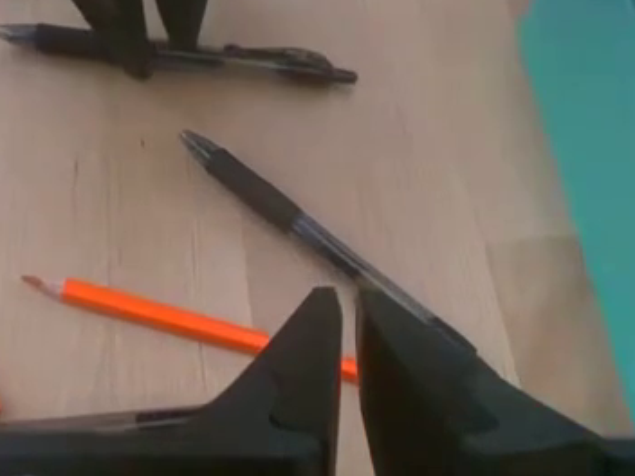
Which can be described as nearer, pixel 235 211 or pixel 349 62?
pixel 235 211

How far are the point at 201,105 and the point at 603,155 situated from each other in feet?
0.52

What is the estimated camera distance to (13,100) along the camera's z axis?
0.22 m

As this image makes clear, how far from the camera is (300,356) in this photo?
0.248 feet

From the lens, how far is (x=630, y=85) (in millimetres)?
207

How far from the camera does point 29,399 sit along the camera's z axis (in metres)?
0.18

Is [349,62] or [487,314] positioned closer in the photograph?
[487,314]

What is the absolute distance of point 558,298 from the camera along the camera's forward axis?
232 millimetres

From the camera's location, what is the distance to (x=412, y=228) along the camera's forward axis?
23.0cm

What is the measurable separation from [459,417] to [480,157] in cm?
20.0

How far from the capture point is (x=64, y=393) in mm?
184

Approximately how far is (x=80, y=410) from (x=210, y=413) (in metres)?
0.14

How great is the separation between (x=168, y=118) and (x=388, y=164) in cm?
9.0

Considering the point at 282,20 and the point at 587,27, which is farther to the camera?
the point at 282,20

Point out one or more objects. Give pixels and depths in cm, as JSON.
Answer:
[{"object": "orange pencil", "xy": [179, 318], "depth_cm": 19.6}]

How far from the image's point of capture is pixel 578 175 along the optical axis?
0.794ft

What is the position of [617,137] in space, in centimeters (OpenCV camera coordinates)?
(11.0, -3.7, 21.7)

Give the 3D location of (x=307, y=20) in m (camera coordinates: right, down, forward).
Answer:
(-0.005, -0.097, 0.258)
